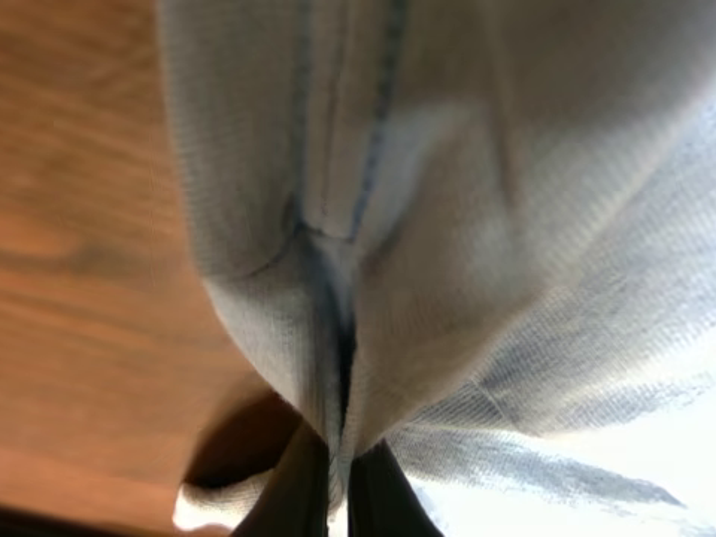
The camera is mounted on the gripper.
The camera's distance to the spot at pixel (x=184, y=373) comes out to 10.6 centimeters.
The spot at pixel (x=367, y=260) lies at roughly 7.6 centimeters from the camera.
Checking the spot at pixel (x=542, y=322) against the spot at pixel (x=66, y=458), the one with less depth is the spot at pixel (x=542, y=322).
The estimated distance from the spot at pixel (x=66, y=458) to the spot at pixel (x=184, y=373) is 8.7 centimeters.
